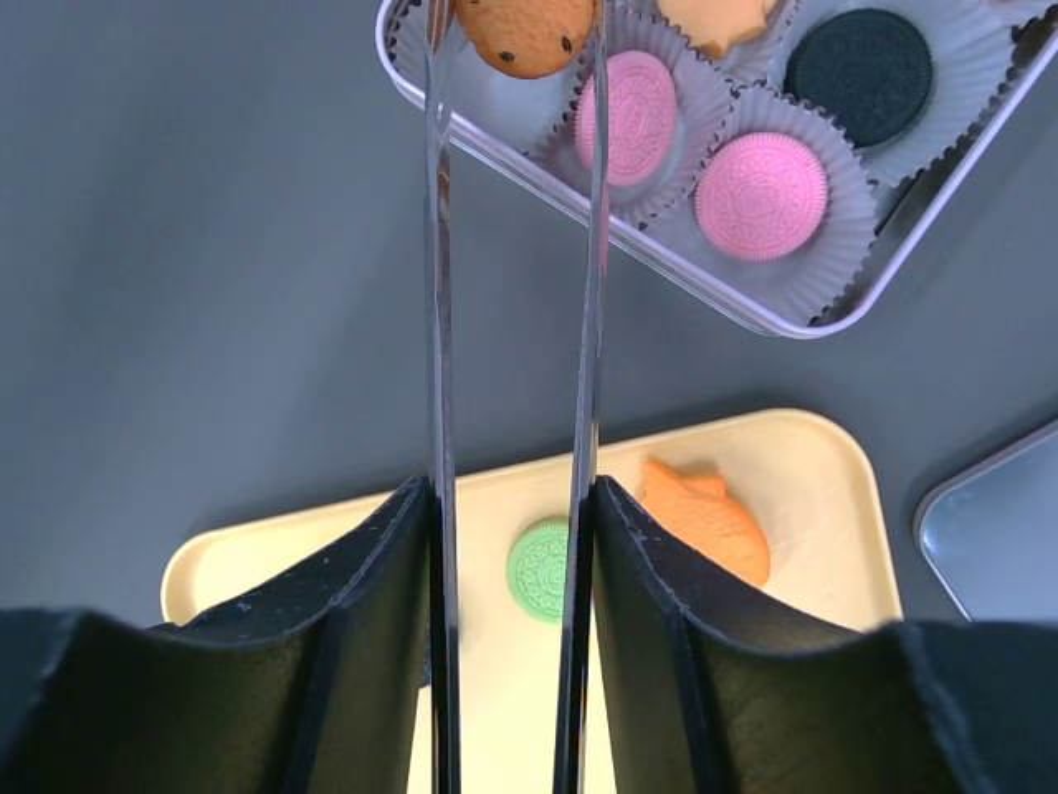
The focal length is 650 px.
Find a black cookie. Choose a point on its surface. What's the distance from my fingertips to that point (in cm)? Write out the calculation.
Where the fingertips would meet: at (512, 490), depth ≈ 14.9 cm
Black cookie: at (862, 66), depth ≈ 22.1 cm
Ahead = object depth − fingertip depth = 22.1 − 14.9 = 7.2 cm
Right of the fingertips ≈ 11.9 cm
Down from the fingertips ≈ -13.6 cm
Straight-line distance = √(ahead² + right² + down²) = √(7.2² + 11.9² + (-13.6)²) = 19.5 cm
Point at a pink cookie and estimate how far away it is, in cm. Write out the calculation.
Pixel: (762, 194)
Edges: (696, 196), (827, 196)
Size in the image = 827 − 696 = 131 px
True size ≈ 4.4 cm
Depth = focal length × true size / size in the image = 650 × 4.4 / 131 = 21.8 cm
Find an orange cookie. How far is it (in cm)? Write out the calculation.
Pixel: (714, 525)
Edges: (643, 470), (769, 555)
Size in the image = √((769 − 643)² + (555 − 470)²) = 152 px
True size ≈ 5.7 cm
Depth = focal length × true size / size in the image = 650 × 5.7 / 152 = 24.4 cm
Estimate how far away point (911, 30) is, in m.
0.219
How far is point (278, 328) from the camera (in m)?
0.282
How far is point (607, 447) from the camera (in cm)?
26.1
